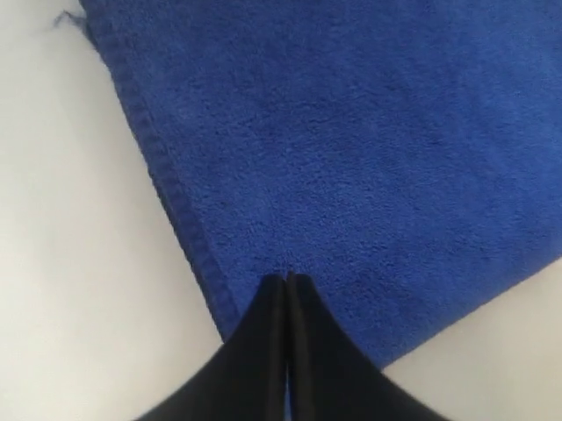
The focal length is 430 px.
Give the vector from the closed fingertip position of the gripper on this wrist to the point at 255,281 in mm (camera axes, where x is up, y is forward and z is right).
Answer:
(0, 30, -10)

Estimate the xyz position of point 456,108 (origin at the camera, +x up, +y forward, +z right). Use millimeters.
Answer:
(33, 172, 70)

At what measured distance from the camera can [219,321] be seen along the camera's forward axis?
14.7 cm

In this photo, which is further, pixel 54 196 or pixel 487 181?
pixel 487 181

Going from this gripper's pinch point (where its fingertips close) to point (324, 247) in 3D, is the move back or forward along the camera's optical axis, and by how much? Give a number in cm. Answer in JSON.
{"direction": "forward", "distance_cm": 3.7}

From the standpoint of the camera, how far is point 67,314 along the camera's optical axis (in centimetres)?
14.5

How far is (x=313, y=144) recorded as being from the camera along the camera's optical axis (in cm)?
15.5

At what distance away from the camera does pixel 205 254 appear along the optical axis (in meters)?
0.14

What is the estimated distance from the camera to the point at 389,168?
165mm

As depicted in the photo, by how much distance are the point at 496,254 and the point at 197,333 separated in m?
0.12

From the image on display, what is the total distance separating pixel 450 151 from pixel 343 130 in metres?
0.05

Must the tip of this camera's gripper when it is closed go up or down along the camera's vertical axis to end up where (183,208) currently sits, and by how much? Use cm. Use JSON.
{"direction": "up", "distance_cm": 2.6}

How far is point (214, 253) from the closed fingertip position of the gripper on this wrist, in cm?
3.7

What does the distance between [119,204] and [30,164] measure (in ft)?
0.10

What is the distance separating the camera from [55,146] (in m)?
0.14

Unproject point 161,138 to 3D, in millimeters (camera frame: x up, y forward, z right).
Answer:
(17, 140, -38)

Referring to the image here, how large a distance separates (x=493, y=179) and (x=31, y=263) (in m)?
0.17

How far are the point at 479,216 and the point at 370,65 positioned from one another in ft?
0.24

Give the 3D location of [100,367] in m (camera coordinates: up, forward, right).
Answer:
(-0.060, 0.149, -0.061)

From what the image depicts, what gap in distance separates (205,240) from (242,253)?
0.01 m

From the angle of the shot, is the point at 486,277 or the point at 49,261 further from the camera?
the point at 486,277

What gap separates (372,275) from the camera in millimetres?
161

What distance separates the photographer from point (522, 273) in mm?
183

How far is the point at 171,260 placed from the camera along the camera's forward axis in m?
0.15
